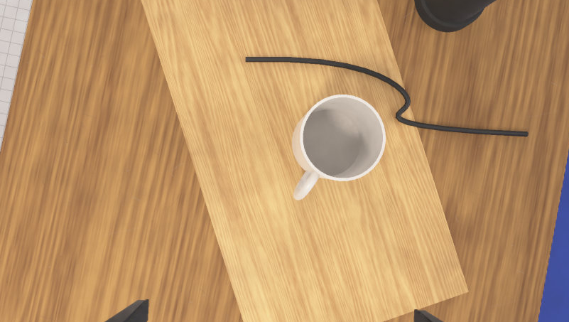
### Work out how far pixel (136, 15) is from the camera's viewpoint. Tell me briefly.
Pixel (136, 15) sits about 54.5 centimetres away.

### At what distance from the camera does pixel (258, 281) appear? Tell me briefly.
That's 54.9 centimetres.

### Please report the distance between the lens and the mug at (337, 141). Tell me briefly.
55.4 centimetres or so.

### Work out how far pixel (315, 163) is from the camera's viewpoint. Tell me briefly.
It's about 55.1 centimetres away.

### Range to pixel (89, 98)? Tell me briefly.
Maybe 54.0 centimetres.

